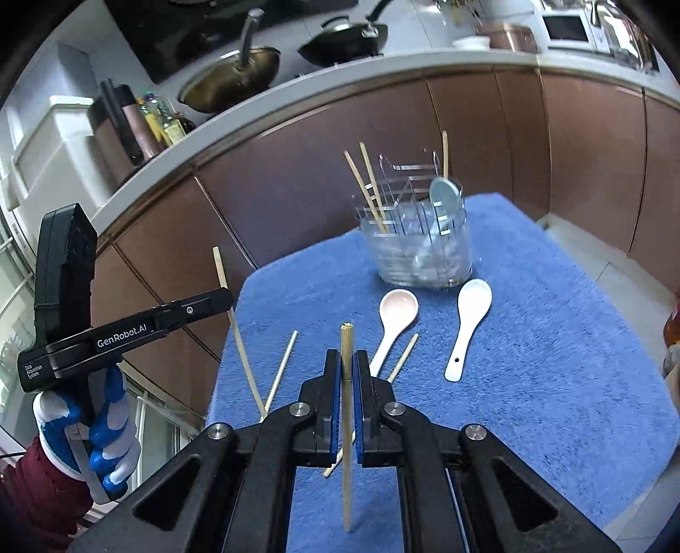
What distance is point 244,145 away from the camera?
429 millimetres

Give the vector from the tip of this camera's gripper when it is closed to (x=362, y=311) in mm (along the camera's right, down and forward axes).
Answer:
(22, -5, 239)

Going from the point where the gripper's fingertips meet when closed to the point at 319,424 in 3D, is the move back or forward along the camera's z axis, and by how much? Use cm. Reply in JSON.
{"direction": "back", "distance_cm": 5.7}

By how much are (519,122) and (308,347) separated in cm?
93.7

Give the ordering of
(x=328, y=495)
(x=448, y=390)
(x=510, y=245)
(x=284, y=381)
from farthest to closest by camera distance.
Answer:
(x=510, y=245) → (x=284, y=381) → (x=448, y=390) → (x=328, y=495)

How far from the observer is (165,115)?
1.808 feet

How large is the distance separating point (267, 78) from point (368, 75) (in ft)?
1.10

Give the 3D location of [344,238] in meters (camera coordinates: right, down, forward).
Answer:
(-0.003, -0.105, 0.531)

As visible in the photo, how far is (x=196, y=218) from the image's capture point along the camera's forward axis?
466mm

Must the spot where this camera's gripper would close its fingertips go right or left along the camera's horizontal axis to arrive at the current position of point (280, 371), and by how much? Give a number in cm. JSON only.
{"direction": "left", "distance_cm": 8.9}

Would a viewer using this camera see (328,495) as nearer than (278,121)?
Yes

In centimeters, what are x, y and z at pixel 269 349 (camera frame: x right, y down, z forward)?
(-11.7, 9.0, 37.9)

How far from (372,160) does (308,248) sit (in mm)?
246

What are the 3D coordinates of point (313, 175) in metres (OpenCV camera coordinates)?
(-0.070, -0.241, 0.516)

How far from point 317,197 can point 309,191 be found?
0.079 feet

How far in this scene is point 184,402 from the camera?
712 millimetres

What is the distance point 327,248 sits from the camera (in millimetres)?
527

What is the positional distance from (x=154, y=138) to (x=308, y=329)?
0.56 m

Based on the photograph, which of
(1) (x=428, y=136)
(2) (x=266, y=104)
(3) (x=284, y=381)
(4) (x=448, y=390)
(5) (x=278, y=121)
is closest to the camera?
(4) (x=448, y=390)

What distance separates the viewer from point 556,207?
2.758ft

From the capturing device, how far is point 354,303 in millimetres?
385

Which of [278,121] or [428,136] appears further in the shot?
[428,136]

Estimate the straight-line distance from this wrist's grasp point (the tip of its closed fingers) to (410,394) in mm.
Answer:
160

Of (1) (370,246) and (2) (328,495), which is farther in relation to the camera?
(1) (370,246)

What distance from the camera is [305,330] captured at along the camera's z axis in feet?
1.25

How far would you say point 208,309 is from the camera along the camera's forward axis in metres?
0.17

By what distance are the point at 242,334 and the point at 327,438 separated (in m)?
0.40
